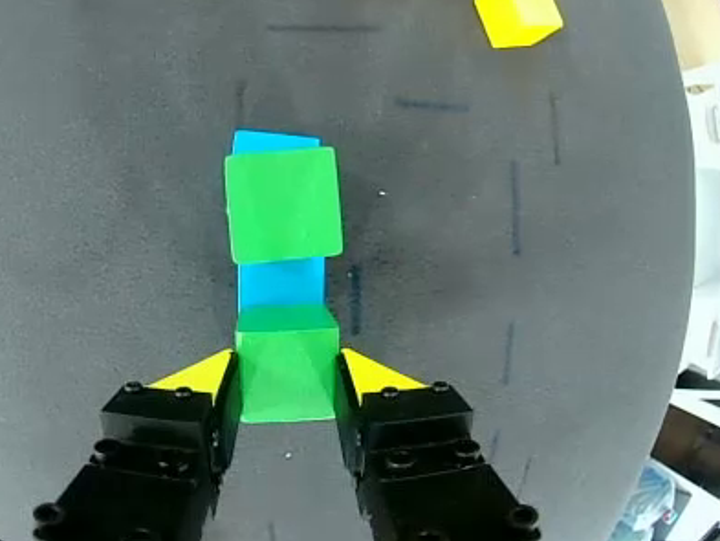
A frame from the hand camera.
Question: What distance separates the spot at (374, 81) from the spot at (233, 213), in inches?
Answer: ~3.9 inches

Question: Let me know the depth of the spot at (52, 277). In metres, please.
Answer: About 0.138 metres from the camera.

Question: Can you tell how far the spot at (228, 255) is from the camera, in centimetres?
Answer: It's 15.4 centimetres away.

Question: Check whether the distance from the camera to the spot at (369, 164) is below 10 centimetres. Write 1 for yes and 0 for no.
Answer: 0

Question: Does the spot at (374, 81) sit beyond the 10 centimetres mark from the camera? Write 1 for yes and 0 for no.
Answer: 1

